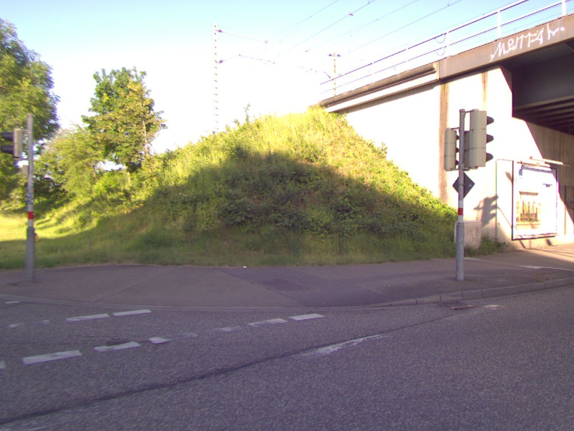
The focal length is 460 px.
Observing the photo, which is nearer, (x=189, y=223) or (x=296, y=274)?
(x=296, y=274)

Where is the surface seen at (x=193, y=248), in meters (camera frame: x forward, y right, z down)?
(13.36, -2.67, 0.92)

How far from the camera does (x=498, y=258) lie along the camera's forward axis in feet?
42.7

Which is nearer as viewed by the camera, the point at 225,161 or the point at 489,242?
the point at 489,242

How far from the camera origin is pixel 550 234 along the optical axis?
17.7 m

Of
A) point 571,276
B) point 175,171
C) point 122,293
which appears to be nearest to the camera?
point 122,293

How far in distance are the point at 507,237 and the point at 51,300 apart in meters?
13.8

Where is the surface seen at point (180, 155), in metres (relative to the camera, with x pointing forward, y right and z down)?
(29.07, -6.63, -3.60)

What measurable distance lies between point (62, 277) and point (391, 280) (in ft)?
23.7

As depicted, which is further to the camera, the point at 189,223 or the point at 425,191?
the point at 425,191

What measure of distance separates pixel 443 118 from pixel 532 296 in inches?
416

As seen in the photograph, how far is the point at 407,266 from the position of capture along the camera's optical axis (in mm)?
11251

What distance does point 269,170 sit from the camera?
56.7 ft

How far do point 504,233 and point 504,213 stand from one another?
648 mm

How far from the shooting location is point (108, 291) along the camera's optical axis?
8902mm

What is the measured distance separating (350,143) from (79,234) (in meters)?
12.6

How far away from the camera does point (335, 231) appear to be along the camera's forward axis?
1358 cm

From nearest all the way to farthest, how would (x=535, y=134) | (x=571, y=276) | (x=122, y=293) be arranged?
(x=122, y=293) < (x=571, y=276) < (x=535, y=134)

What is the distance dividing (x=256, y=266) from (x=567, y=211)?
47.8ft

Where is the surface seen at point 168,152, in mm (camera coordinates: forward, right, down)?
(30174, -7677, -3938)

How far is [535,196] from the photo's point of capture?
1659cm

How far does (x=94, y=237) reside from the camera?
57.3ft

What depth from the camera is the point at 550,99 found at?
15.9 metres
